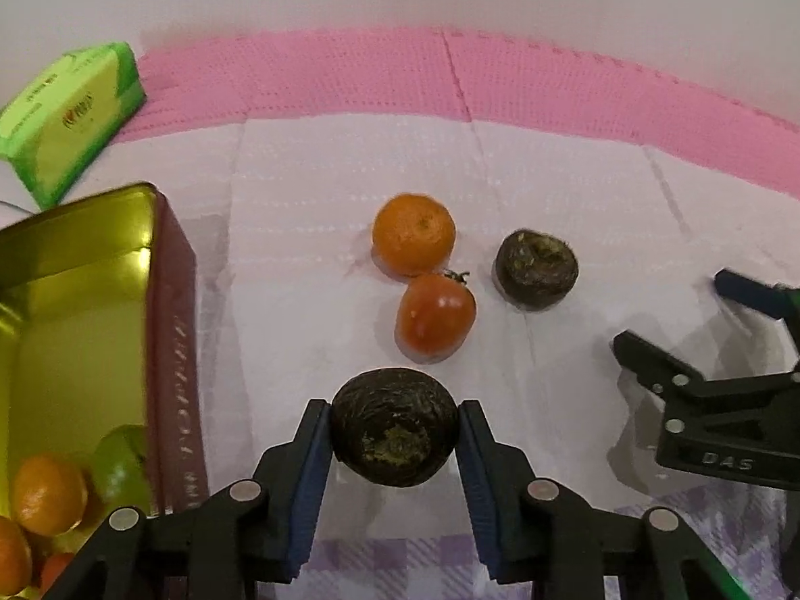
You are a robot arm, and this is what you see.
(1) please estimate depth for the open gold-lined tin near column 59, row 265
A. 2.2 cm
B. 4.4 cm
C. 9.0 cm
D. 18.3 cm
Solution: D. 18.3 cm
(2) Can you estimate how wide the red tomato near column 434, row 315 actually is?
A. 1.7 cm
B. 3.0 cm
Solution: B. 3.0 cm
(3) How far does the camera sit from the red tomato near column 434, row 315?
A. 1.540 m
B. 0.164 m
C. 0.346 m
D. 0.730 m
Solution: B. 0.164 m
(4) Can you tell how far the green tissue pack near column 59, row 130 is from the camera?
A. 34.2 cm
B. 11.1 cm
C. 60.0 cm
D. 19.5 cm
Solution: D. 19.5 cm
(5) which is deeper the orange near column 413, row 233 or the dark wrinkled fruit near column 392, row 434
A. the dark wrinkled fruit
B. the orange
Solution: B. the orange
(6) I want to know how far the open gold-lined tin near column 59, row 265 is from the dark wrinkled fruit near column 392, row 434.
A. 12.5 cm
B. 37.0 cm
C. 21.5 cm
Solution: C. 21.5 cm
